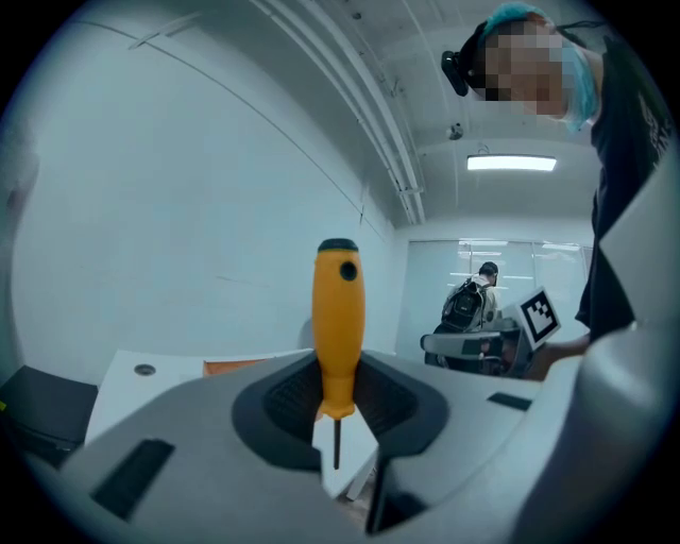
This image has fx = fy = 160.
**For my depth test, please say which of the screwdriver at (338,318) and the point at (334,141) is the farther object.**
The point at (334,141)

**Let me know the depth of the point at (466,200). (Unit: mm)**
Around 2238 mm

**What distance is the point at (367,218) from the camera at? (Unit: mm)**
Around 1955 mm

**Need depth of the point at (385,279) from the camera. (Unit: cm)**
Around 248.1 cm

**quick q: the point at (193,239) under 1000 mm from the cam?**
Yes

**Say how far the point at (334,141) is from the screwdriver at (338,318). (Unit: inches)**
Around 74.2 in

